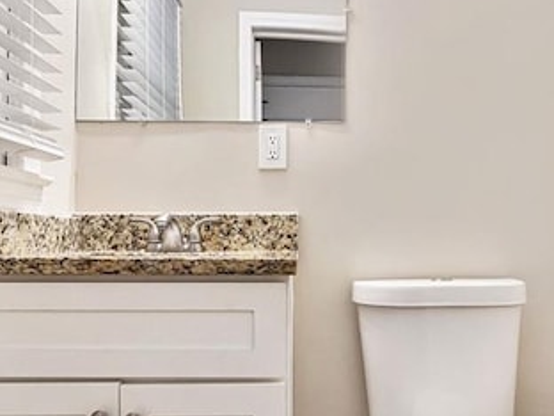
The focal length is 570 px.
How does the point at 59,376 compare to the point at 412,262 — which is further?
the point at 412,262

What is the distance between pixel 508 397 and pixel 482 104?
74 centimetres

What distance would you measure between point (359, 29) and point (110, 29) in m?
0.67

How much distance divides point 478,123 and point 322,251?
0.53 meters

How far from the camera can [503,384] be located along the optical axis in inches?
51.1

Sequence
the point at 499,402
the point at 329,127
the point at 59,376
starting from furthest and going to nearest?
the point at 329,127
the point at 499,402
the point at 59,376

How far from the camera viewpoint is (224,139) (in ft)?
5.05

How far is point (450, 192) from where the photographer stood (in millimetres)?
1488

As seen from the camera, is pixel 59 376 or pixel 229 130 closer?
pixel 59 376

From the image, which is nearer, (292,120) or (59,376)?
(59,376)

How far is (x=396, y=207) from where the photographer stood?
149 cm

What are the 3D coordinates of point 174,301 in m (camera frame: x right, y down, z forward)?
(-0.18, 0.17, 1.02)

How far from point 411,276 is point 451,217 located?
186 mm

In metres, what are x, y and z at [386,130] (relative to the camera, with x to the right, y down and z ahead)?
(0.29, -0.20, 1.51)

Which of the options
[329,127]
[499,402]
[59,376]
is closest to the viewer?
[59,376]

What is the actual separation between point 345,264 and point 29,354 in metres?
0.78

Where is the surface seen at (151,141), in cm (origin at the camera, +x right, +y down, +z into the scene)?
(-33, -17, 155)

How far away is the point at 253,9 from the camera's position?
1572mm

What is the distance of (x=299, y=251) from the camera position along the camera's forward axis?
1490 mm

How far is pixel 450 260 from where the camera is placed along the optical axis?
147cm

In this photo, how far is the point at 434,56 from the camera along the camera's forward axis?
1522 millimetres

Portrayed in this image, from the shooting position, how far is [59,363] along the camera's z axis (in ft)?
3.31

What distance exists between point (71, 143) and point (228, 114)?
42cm
